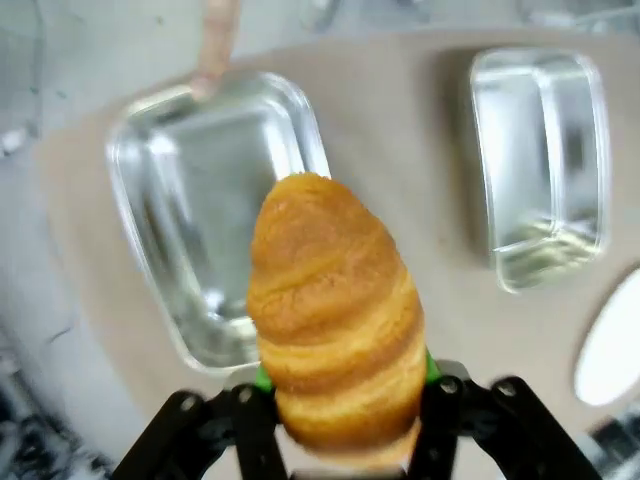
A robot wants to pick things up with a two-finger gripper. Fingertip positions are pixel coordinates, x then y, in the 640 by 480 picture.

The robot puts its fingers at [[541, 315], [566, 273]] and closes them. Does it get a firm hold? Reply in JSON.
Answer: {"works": false, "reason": "misses"}

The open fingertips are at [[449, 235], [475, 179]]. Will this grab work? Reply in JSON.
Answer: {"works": false, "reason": "finger_hits_object"}

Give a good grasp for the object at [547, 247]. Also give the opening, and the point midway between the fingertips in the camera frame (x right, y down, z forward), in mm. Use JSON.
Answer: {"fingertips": [[428, 125], [496, 166]], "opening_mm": 67, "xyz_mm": [107, -73, 247]}

